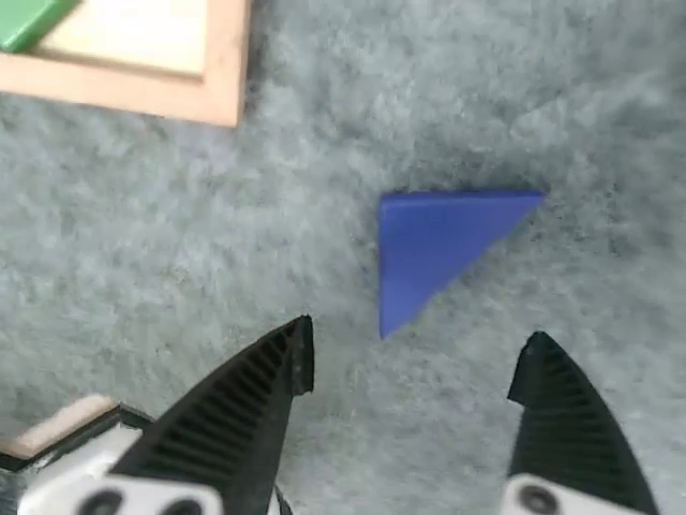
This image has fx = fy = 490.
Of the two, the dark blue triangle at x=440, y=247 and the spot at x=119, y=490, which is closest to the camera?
spot at x=119, y=490

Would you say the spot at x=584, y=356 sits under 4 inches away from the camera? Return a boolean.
False

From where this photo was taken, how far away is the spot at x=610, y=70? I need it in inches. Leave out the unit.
5.4

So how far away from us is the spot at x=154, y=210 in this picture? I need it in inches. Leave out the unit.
6.1

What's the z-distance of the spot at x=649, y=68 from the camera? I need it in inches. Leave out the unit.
5.3

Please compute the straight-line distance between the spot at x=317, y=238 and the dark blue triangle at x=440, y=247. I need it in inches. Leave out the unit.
1.5

